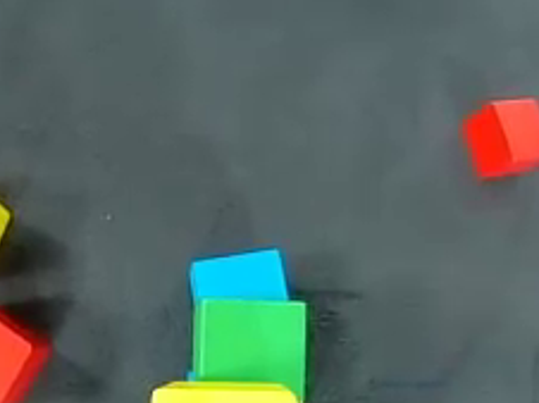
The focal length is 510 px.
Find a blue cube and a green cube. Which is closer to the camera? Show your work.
Blue cube: pixel (253, 273), depth ≈ 17.1 cm
Green cube: pixel (249, 342), depth ≈ 13.8 cm
Comparison: 13.8 < 17.1
Answer: green cube
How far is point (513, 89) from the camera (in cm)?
23.7
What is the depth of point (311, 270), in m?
0.206
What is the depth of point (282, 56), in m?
0.218
